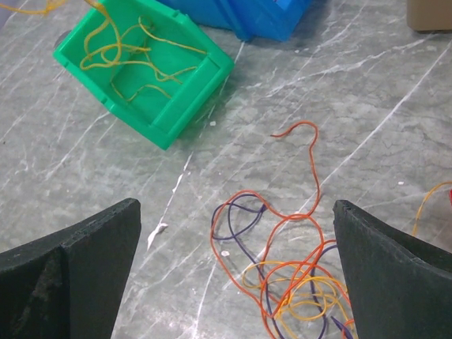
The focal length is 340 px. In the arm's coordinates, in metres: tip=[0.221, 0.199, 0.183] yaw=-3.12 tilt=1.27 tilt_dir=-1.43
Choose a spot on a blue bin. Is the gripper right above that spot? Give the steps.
Blue bin: pixel (226, 1)
Going straight down, the gripper lands at: (315, 253)
Error right in the image ≈ -0.057 m
Error up in the image ≈ 0.235 m
Image right, in the arm's axes = (cos(yaw), sin(yaw)) = (cos(-3.12), sin(-3.12)) = (-1.000, -0.022)
Image up, in the arm's axes = (-sin(yaw), cos(yaw)) = (0.022, -1.000)
Move = error right × image right + error up × image up = -0.057 × (-1.000, -0.022) + 0.235 × (0.022, -1.000) = (0.062, -0.234) m
Goal = tip + move = (0.221, 0.199) + (0.062, -0.234) = (0.283, -0.035) m
Distance to move = √(0.062² + (-0.234)²) = 0.242 m
Lined up (within 0.02 m)? 0.242 ≥ 0.02, so no
